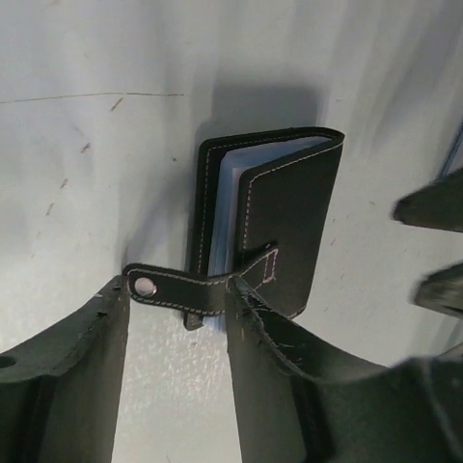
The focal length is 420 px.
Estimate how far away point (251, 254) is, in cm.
18.5
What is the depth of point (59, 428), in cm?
6.5
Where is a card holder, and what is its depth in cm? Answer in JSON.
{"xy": [285, 187], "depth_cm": 18.3}
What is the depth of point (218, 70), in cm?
16.6
